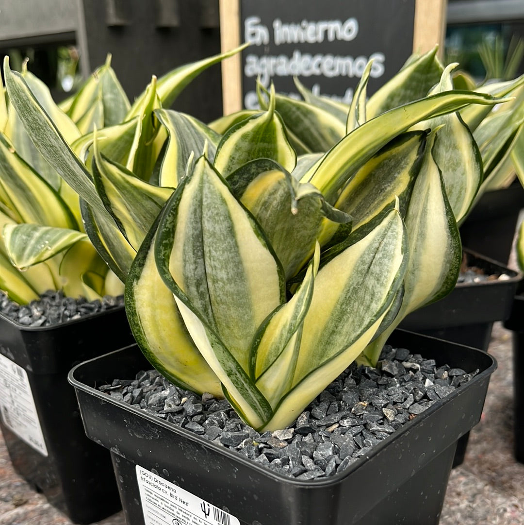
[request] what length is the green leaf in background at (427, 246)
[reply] 0.091 m
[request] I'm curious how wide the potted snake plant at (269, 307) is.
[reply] 0.144 m
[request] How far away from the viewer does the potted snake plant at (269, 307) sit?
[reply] 0.326 m
